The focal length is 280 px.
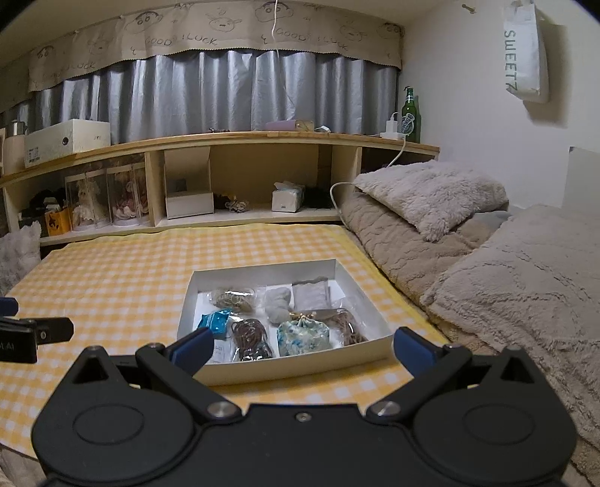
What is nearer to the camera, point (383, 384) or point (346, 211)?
point (383, 384)

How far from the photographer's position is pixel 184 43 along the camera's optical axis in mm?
786

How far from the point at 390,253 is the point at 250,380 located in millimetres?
443

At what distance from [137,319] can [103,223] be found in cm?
60.8

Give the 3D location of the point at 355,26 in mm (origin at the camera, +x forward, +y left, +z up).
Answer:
(915, -222, 1059)

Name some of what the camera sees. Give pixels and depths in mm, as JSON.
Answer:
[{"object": "shallow white box", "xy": [308, 361], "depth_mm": 357}, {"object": "wooden shelf", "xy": [244, 136], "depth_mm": 769}, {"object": "floral drawstring pouch", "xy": [303, 335], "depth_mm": 399}, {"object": "blue packet", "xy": [214, 321], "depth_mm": 448}]

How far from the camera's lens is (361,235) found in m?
0.772

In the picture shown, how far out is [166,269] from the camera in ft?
2.082

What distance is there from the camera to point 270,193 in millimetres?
1109

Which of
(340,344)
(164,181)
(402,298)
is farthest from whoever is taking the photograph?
(164,181)

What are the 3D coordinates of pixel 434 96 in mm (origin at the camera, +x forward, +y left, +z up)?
(907, -520, 667)

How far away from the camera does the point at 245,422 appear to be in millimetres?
51

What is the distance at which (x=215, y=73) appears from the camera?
0.914 meters

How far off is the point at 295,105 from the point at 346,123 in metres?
0.236

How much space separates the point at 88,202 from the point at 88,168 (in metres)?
0.124

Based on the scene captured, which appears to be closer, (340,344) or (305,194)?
(340,344)

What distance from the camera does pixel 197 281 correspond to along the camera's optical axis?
0.554 m

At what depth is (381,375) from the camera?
370 mm
